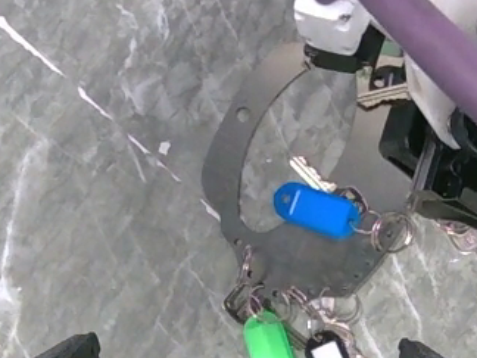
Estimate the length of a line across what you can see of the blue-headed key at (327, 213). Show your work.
Actual span ≈ 4.8 cm
Edges: (274, 195), (356, 224)
Apparent span = √((356 − 274)² + (224 − 195)²) = 87 px
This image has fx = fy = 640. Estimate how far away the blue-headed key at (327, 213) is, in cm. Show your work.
Depth = focal length × actual span / apparent span = 640 × 4.8 / 87 = 35.3 cm
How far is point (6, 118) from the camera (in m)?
0.368
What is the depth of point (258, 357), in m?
0.339
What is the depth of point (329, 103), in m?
0.367
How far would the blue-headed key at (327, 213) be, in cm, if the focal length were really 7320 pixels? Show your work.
Depth = focal length × actual span / apparent span = 7320 × 4.8 / 87 = 403.9 cm
